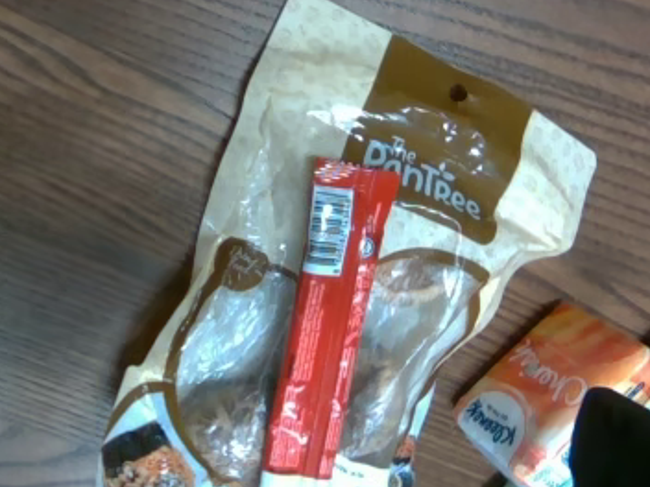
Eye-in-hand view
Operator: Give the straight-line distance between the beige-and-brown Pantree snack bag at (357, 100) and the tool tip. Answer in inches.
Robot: 6.3 inches.
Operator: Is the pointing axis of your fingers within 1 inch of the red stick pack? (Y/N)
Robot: N.
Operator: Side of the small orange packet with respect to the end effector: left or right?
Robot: Right.
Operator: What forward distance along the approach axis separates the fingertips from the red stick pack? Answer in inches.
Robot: 5.1 inches.
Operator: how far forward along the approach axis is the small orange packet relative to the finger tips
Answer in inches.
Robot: 5.0 inches.
